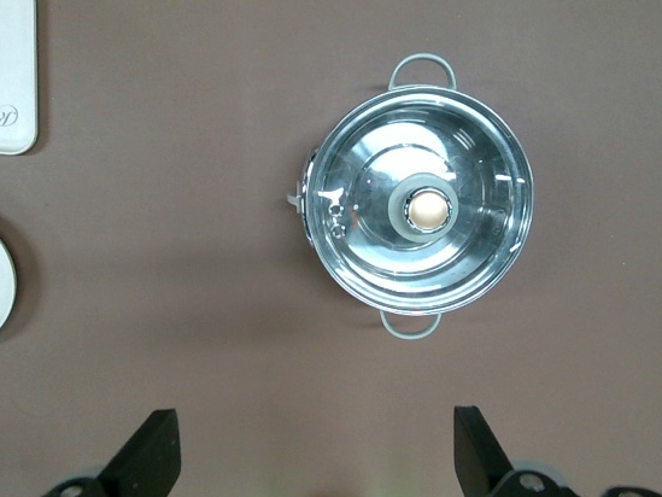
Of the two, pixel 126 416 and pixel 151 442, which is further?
pixel 126 416

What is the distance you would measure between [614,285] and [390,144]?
0.38m

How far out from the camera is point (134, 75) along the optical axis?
23.80 inches

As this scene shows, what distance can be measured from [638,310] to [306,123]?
0.53 m

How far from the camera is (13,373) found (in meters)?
0.68

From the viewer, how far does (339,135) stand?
1.639 ft

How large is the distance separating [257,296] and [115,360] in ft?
0.74

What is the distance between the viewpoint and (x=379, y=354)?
0.66m

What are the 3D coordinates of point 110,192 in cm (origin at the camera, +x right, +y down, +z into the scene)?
(-29.5, -7.5, 63.2)

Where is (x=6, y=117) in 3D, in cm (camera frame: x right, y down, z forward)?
(-41.8, -16.9, 61.1)

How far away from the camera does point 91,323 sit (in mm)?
665

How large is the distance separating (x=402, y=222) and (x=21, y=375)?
1.951 feet

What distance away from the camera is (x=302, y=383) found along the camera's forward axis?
67.4 cm

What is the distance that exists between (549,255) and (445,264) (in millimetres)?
168

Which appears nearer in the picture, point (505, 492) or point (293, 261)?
point (505, 492)

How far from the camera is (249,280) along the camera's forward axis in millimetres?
649

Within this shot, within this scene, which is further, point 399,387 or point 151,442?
point 399,387

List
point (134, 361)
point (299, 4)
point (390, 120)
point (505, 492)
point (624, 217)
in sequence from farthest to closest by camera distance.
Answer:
point (134, 361), point (624, 217), point (299, 4), point (390, 120), point (505, 492)

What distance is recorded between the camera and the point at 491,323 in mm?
652

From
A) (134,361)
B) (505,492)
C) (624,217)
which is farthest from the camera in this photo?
(134,361)

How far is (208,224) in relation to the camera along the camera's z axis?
63.7 cm

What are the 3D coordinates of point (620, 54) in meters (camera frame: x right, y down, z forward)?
(0.376, -0.252, 0.586)

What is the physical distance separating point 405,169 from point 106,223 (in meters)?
0.41
